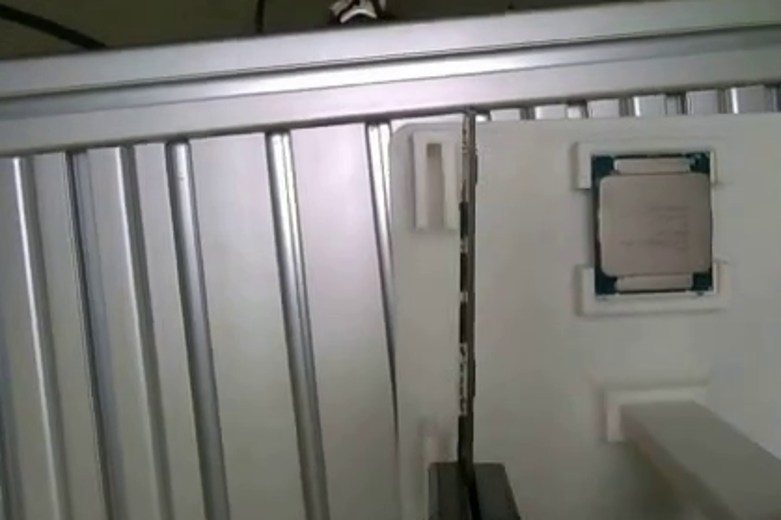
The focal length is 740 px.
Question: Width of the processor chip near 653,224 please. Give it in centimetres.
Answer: 4.4cm wide.

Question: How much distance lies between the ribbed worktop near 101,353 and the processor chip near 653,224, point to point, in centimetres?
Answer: 21.9cm or so.

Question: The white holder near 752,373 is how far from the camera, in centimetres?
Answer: About 28.5cm.

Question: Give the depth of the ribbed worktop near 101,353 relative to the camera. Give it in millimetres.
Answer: The camera is 288mm from the ribbed worktop near 101,353.

